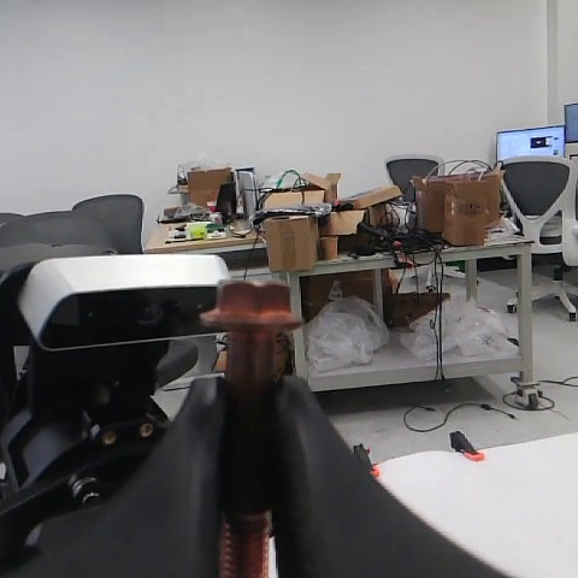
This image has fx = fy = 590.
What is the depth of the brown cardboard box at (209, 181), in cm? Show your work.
Physical span ≈ 19.1 cm
Edges: (208, 170), (211, 202)
Span in pixels = √((211 - 208)² + (202 - 170)²) = 32 px
Distance from the camera = focal length · physical span / span in pixels = 590 · 19.1 / 32 = 352.2 cm
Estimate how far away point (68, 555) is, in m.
0.064
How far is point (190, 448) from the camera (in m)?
0.089
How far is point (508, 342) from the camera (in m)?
2.324
